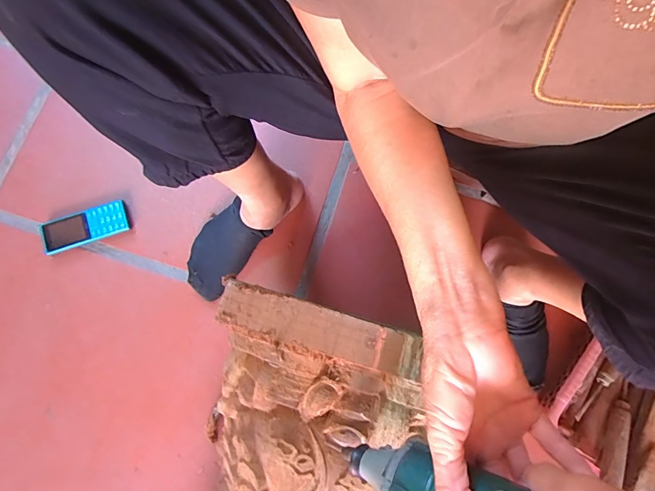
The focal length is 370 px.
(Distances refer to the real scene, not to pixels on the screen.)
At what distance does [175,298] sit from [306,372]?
315 millimetres

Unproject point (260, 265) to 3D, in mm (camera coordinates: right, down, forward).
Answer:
(-103, 32, 580)

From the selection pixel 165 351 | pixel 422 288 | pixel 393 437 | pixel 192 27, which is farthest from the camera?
pixel 165 351

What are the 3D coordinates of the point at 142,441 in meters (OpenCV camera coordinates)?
(-0.262, 0.279, 0.534)

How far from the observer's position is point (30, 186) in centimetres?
58.9

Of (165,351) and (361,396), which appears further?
(165,351)

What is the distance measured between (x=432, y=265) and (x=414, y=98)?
121 mm

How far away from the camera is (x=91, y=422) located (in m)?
0.542

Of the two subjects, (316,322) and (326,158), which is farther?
(326,158)

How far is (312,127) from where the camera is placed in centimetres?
35.2

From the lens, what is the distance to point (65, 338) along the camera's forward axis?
1.849 feet

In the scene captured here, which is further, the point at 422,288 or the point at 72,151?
the point at 72,151

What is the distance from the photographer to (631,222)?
0.912ft

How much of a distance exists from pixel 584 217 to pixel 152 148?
36.5 centimetres

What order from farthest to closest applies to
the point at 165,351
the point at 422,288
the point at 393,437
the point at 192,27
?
the point at 165,351 > the point at 393,437 > the point at 422,288 > the point at 192,27

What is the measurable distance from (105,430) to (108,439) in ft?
0.040

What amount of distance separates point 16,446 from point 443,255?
25.14 inches

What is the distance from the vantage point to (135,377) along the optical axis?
1.818 feet

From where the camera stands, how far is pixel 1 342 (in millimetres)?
548

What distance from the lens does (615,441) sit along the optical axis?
1.473 ft

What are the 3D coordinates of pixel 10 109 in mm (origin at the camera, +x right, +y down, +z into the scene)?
(-551, -237, 661)

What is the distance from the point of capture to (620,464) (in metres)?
0.435

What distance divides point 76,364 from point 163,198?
278mm
